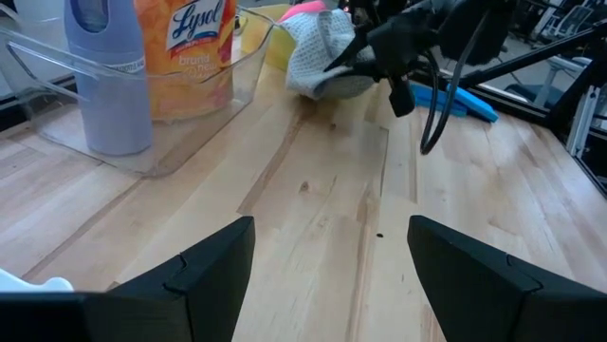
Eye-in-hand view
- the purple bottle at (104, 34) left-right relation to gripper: Left
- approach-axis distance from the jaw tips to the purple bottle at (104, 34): 0.149 m
